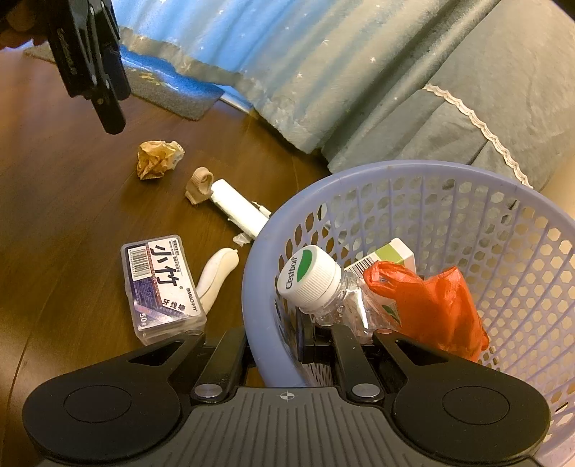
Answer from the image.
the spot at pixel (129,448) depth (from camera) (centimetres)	4.6
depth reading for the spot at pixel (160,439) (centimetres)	5.0
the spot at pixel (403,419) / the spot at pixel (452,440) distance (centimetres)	1.3
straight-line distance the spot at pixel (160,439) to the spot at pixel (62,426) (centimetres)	2.5
